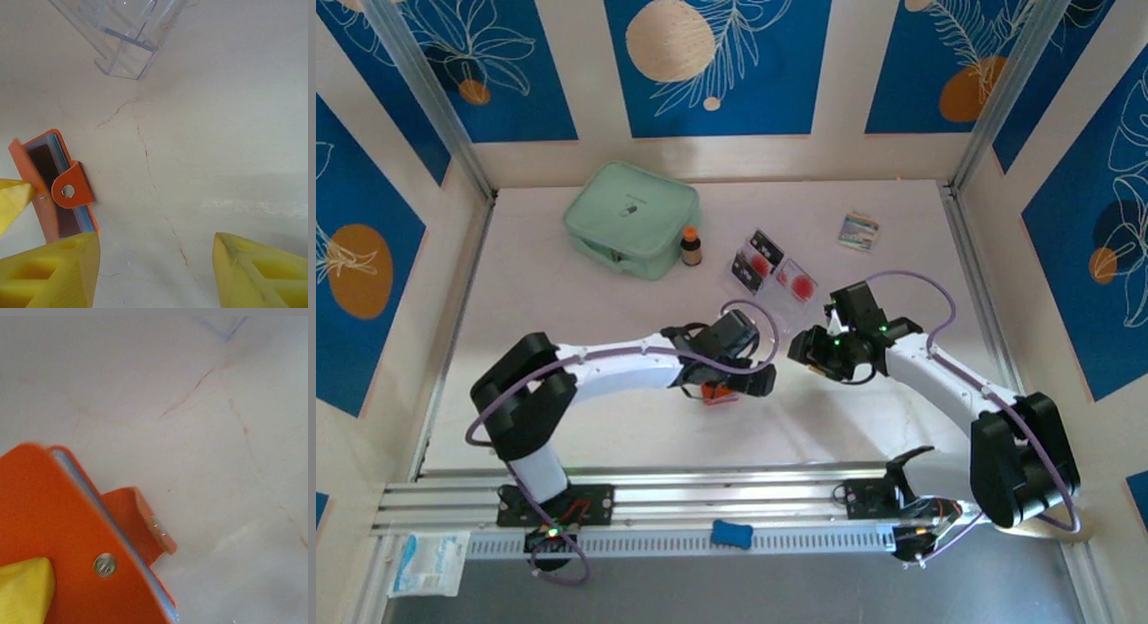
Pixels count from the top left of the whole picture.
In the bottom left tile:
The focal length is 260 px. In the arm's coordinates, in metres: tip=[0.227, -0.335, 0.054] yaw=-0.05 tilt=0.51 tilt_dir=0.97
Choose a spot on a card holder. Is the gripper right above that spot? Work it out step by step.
Card holder: at (33, 527)
Going straight down, the gripper lands at: (163, 545)
Offset right in the picture ≈ -0.052 m
Offset up in the picture ≈ 0.016 m
Picture right, in the arm's axes = (cos(yaw), sin(yaw)) = (cos(-0.05), sin(-0.05)) = (0.999, -0.050)
Picture up, in the arm's axes = (-sin(yaw), cos(yaw)) = (0.050, 0.999)
Move = offset right × picture right + offset up × picture up = -0.052 × (0.999, -0.050) + 0.016 × (0.050, 0.999) = (-0.051, 0.019) m
Target = tip + move = (0.227, -0.335) + (-0.051, 0.019) = (0.176, -0.316) m
Distance to move = √((-0.051)² + 0.019²) = 0.054 m
Lined up (within 0.02 m)? 0.054 ≥ 0.02, so no
